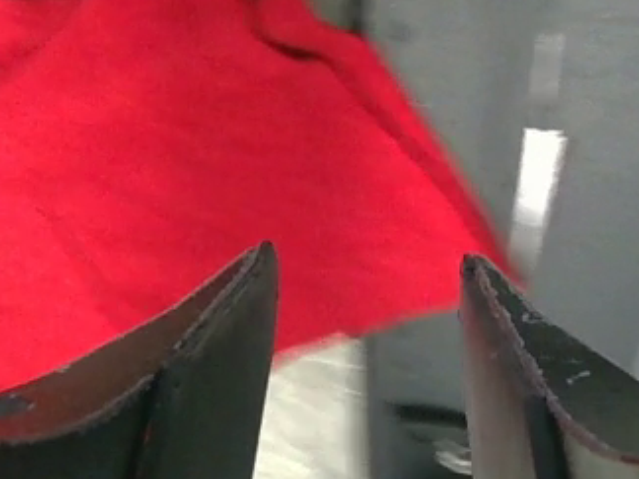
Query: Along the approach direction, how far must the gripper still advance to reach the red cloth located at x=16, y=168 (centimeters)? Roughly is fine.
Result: 11
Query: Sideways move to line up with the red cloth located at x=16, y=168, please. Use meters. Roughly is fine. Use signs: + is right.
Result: -0.15
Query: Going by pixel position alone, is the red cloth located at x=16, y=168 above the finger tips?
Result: yes
